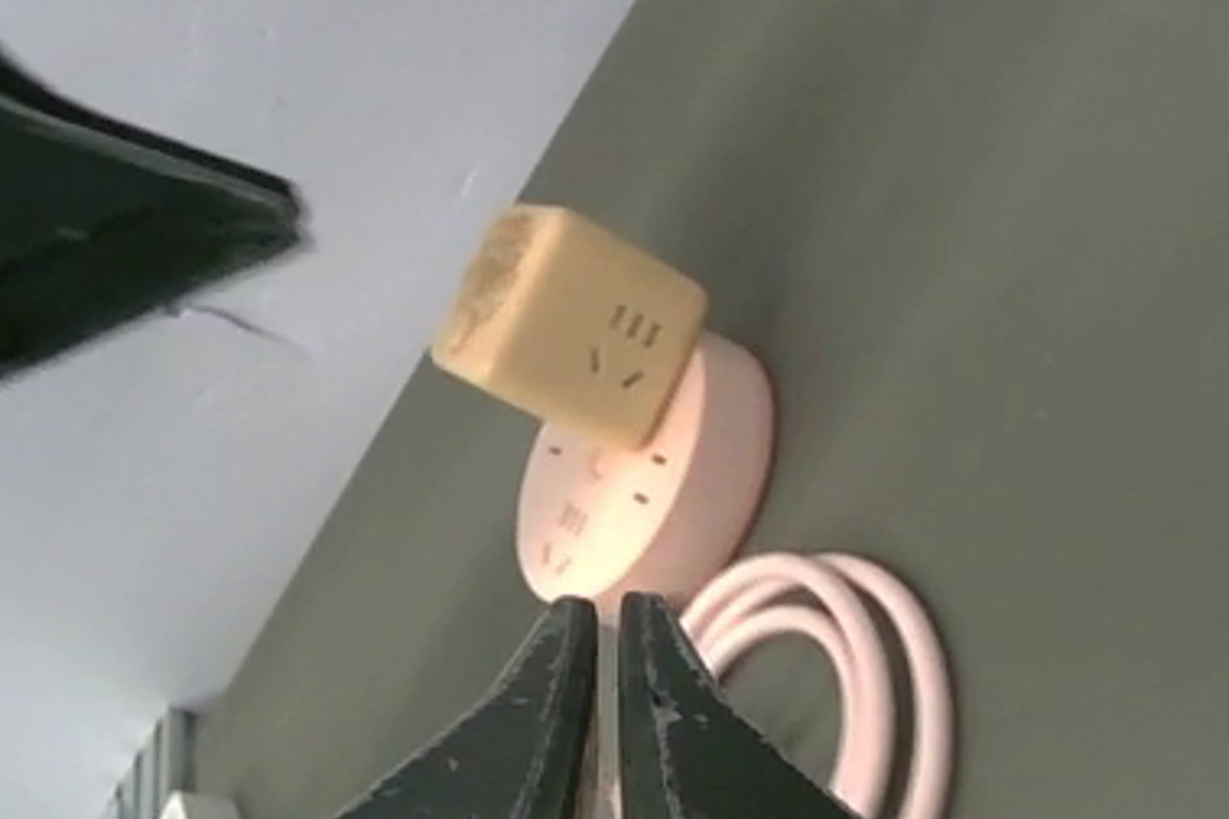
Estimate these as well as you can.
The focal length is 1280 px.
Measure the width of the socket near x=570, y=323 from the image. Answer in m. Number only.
0.070
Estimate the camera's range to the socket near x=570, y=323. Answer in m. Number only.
0.364
